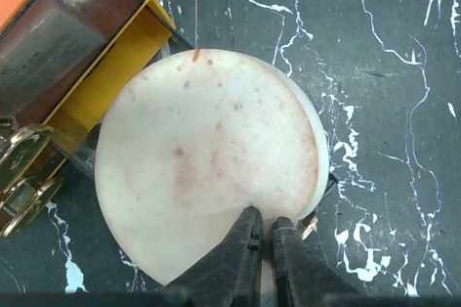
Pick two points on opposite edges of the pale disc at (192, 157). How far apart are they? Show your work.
True size ~ 8.4 cm
Edge pixels: (99, 202), (309, 101)
Apparent size = sqrt((309 - 99)**2 + (202 - 101)**2) = 233 px
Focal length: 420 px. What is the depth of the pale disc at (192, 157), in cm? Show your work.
Depth = focal length * true size / apparent size = 420 * 8.4 / 233 = 15.1 cm
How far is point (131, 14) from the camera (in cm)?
17.1
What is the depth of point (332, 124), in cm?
26.8
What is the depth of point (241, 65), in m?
0.14
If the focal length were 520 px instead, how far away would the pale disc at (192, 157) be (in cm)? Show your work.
Depth = focal length * true size / apparent size = 520 * 8.4 / 233 = 18.7 cm
